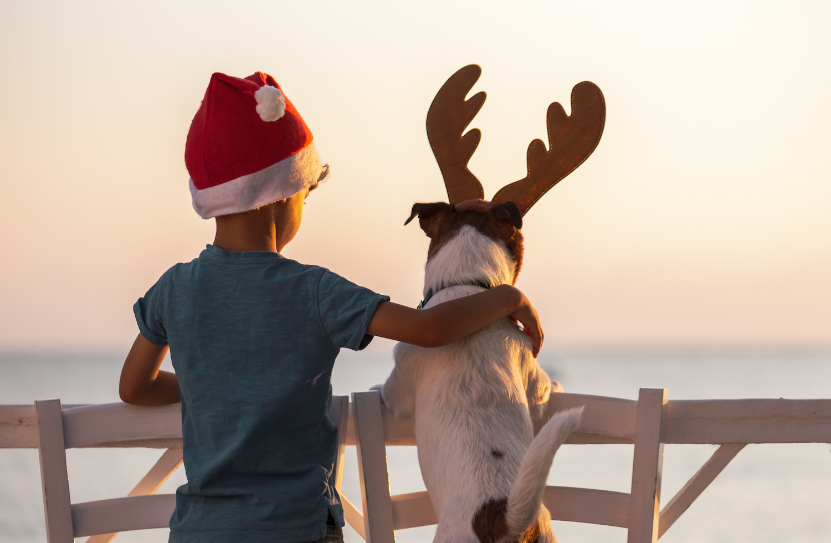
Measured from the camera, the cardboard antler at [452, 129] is 1.51 meters away.
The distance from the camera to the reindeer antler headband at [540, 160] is 1.46 meters.
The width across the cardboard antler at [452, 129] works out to 0.09 meters.
